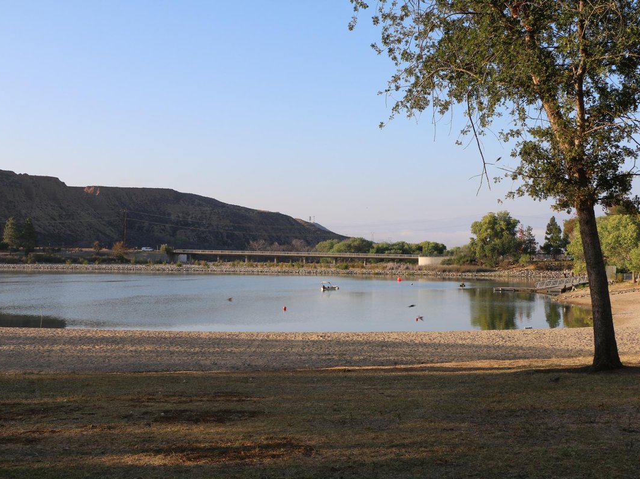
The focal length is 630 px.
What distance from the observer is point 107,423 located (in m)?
7.58

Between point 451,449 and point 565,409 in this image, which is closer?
point 451,449

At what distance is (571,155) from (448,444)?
665cm

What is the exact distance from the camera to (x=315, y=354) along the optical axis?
18768 mm

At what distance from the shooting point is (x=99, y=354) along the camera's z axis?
18353 millimetres

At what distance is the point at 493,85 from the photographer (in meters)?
12.0

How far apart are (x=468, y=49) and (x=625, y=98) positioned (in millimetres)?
3082

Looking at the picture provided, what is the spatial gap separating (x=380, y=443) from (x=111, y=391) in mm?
5555

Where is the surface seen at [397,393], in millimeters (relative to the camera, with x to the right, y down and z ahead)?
(1240, 2446, 9995)

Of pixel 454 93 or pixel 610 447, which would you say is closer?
pixel 610 447

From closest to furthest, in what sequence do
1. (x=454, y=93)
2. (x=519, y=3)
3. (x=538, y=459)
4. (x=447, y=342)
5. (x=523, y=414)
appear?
(x=538, y=459) → (x=523, y=414) → (x=519, y=3) → (x=454, y=93) → (x=447, y=342)

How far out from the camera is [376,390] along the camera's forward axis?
10365 millimetres

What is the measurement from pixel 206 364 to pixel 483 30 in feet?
35.2

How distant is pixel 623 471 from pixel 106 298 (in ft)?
158

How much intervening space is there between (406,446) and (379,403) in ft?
8.90

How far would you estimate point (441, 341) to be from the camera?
21.8 m

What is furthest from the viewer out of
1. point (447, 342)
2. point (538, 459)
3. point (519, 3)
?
point (447, 342)

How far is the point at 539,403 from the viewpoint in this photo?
845 centimetres

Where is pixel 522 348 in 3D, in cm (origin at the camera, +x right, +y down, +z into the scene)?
(632, 340, 1960)

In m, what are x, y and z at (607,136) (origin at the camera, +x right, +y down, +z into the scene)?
(5.11, -1.82, 11.12)

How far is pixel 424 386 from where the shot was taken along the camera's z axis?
10.7 m

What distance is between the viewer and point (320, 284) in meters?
77.5

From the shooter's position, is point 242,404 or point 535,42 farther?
point 535,42
